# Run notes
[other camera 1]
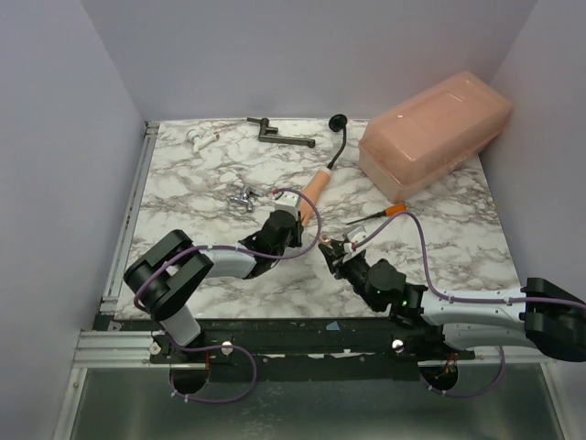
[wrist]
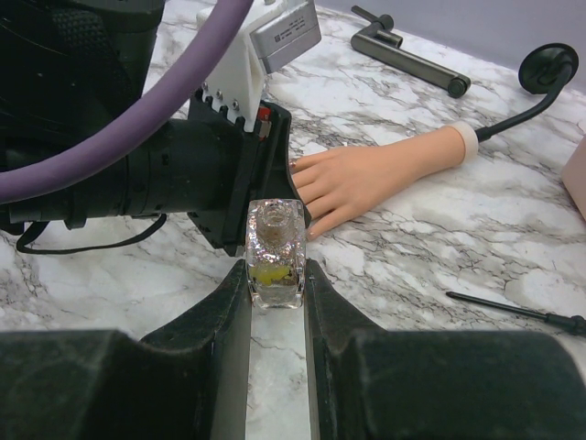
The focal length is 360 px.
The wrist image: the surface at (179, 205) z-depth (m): 0.205
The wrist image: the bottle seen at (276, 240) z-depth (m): 0.120
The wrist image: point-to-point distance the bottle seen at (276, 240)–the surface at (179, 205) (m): 0.106
